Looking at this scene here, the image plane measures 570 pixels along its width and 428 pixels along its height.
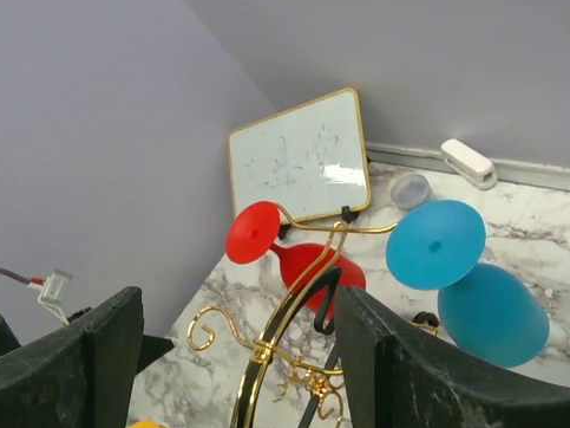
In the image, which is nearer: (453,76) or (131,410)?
(453,76)

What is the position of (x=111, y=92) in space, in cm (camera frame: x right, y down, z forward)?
(-30.6, -21.3, 81.0)

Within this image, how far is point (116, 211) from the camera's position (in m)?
0.853

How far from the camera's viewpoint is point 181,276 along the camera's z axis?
96.1 centimetres

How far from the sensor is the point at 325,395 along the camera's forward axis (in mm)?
411

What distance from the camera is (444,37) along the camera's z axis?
590 millimetres

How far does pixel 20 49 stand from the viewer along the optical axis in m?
0.713

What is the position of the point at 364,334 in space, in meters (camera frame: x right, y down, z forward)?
(0.019, 0.030, 0.114)

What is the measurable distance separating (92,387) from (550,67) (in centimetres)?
59.1

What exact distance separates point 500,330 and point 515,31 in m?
0.332

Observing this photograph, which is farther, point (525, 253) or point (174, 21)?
point (174, 21)

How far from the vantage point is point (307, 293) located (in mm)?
389

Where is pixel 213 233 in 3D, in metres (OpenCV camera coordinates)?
(-0.155, 0.042, 0.990)

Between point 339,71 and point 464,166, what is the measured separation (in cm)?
25.3

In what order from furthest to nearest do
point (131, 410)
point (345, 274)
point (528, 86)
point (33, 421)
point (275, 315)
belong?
point (131, 410) > point (528, 86) > point (345, 274) > point (275, 315) > point (33, 421)

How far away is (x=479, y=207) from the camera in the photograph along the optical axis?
68.4 cm

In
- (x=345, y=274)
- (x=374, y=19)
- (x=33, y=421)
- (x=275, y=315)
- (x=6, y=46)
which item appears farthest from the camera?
(x=6, y=46)

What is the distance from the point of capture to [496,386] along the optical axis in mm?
71

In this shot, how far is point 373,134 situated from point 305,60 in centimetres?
18.9

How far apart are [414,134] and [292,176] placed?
0.226m

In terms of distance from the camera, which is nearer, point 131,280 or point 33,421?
point 33,421

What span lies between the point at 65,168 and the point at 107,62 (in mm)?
198

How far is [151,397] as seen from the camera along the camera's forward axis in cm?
83.3
